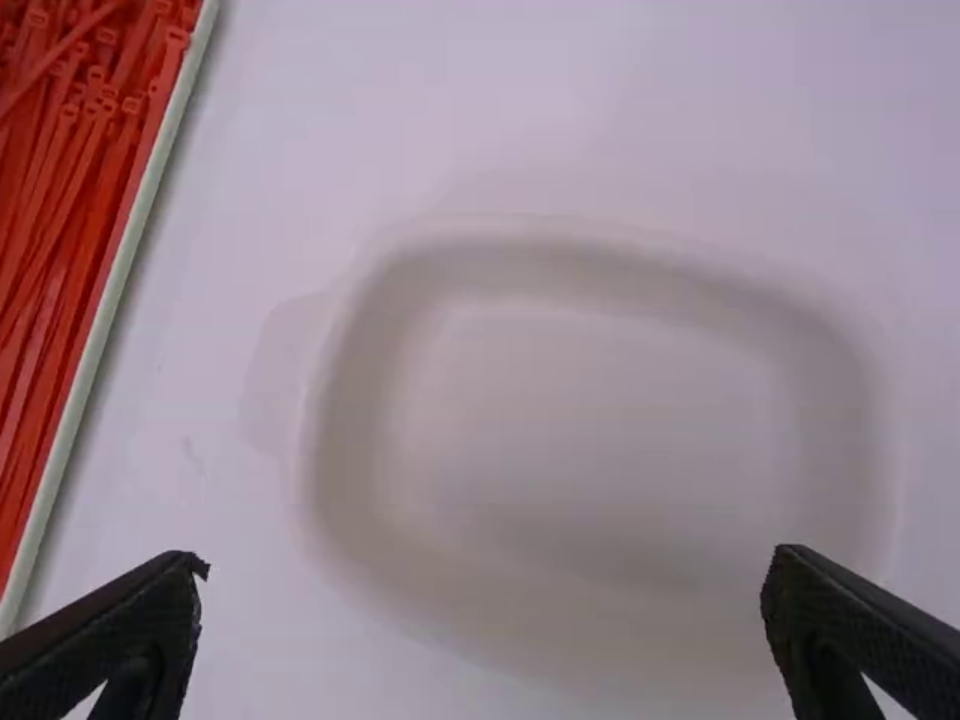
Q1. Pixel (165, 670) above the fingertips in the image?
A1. No.

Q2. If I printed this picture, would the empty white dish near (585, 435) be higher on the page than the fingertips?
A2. Yes.

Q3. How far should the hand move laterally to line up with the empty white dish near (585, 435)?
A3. 3.9 centimeters to the right to line up with the empty white dish near (585, 435).

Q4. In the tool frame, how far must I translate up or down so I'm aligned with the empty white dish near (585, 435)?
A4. The up/down move of the end effector in its own frame that lines it up with the empty white dish near (585, 435) is 5.1 centimeters down.

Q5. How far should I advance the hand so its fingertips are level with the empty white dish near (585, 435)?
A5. 12.4 centimeters in the pointing direction.

